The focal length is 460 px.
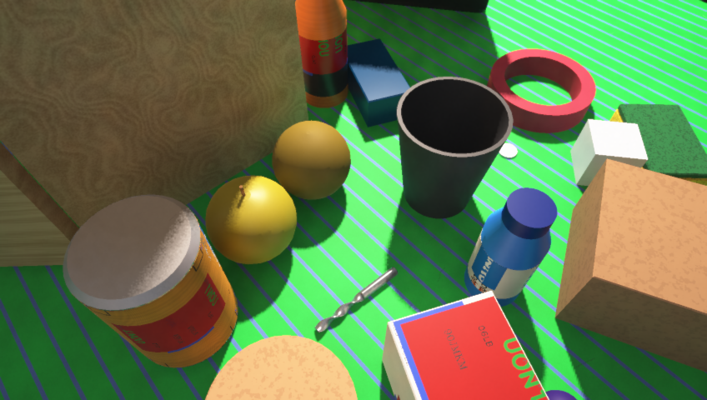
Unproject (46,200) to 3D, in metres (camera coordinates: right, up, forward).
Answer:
(-0.209, 0.000, 0.311)

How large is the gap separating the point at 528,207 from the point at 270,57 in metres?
0.227

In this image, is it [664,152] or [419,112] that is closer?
[419,112]

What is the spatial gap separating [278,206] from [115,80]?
13.3 cm

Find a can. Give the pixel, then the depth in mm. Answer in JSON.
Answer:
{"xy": [152, 279], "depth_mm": 239}

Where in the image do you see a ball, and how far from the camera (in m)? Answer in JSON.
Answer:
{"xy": [311, 160], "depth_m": 0.355}

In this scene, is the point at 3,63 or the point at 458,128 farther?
the point at 458,128

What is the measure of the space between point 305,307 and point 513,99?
28.1 cm

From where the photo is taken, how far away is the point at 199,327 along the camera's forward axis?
0.935 feet

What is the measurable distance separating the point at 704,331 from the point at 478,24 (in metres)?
0.413

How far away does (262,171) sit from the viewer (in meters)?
0.425

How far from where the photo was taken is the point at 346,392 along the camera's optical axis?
0.306 metres

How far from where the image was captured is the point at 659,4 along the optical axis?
58.5 centimetres

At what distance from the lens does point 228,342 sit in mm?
330

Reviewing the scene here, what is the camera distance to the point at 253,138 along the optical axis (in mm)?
409

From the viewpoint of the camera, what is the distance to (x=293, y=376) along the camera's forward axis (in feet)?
1.024

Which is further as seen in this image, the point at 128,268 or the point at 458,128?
the point at 458,128

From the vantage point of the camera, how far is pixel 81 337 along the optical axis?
333 millimetres

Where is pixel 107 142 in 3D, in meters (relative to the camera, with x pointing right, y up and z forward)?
(-0.169, 0.039, 0.313)
